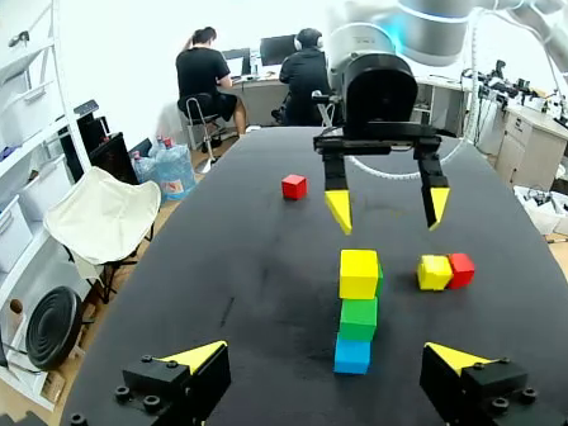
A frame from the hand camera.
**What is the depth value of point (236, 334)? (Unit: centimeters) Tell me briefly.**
About 26.2 centimeters from the camera.

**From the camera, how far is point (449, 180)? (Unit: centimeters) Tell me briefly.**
Its depth is about 47.3 centimeters.

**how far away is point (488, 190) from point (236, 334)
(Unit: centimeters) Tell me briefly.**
Roughly 53.6 centimeters in a straight line.

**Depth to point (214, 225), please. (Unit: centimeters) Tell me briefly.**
The camera is 42.6 centimeters from point (214, 225).

